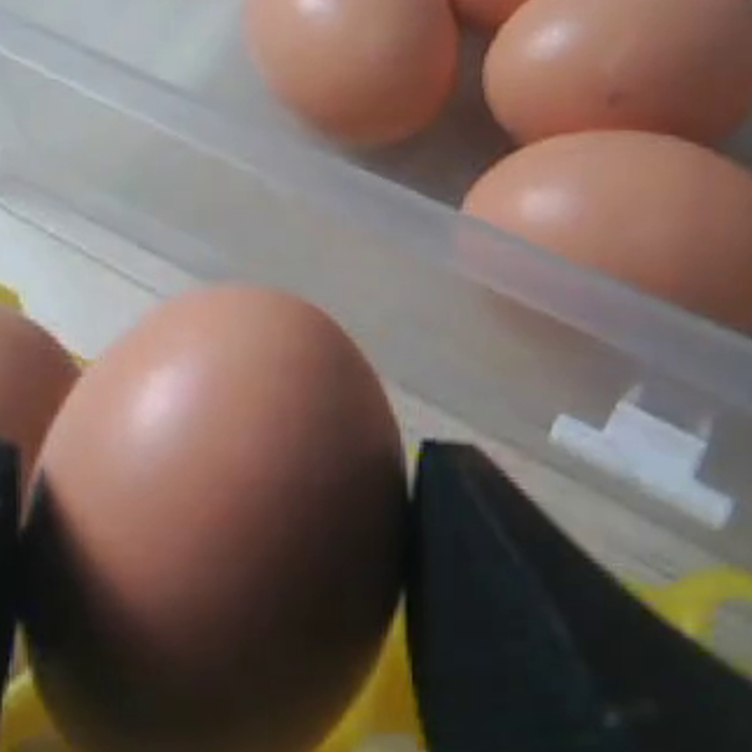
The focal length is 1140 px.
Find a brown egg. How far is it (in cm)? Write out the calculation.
Position in the image: (217, 522)
Endpoints: (27, 533), (401, 555)
Span in the image = √((401 - 27)² + (555 - 533)²) = 375 px
Real span ≈ 3.7 cm
Depth = focal length × real span / span in the image = 1140 × 3.7 / 375 = 11.2 cm
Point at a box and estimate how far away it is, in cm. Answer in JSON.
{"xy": [140, 136], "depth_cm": 21.1}
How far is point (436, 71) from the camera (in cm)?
24.0
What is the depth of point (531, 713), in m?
0.08
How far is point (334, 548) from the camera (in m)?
0.11
